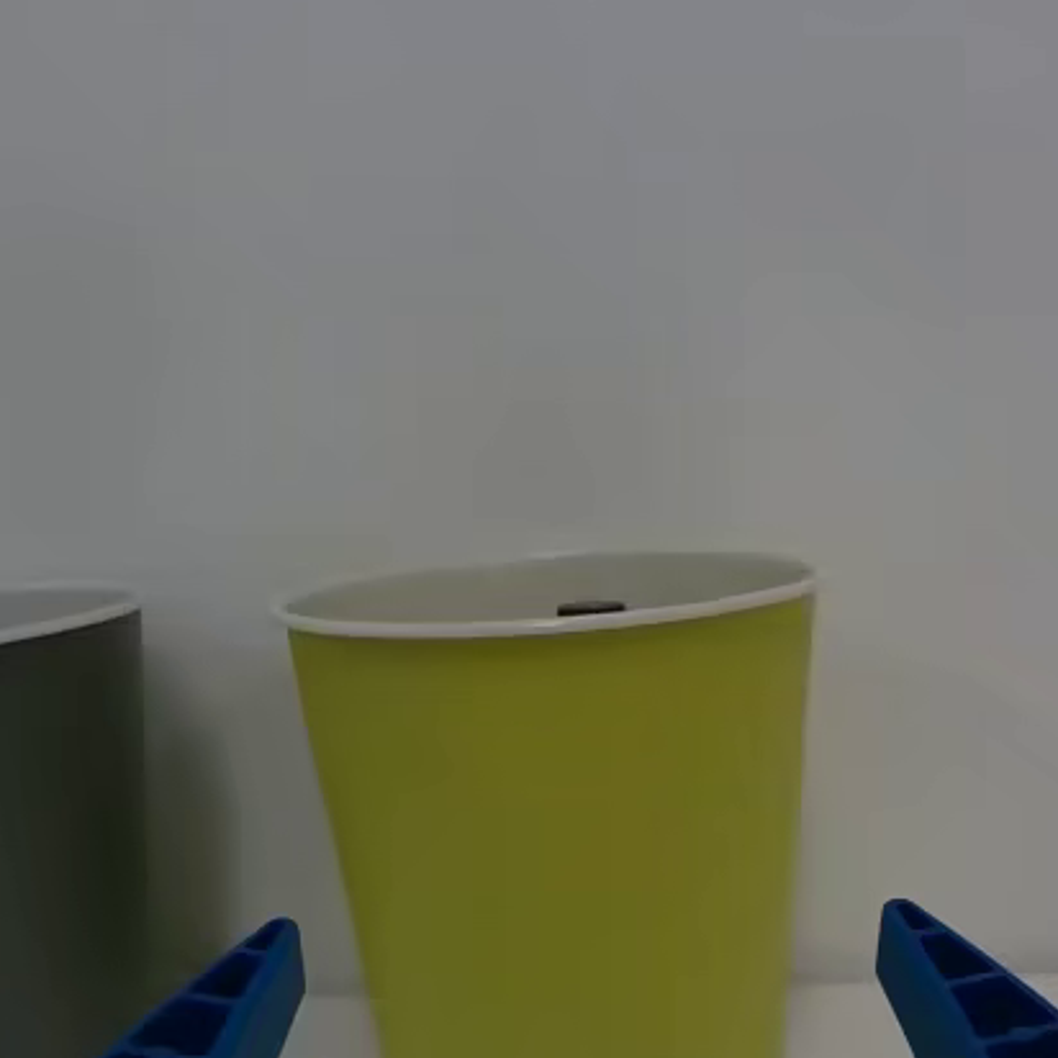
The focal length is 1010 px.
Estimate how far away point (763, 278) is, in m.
0.453
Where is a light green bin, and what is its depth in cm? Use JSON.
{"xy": [576, 902], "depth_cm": 32.6}
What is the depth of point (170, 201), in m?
0.452
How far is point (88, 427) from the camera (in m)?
0.478
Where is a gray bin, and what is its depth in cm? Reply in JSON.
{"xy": [47, 853], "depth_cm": 37.5}
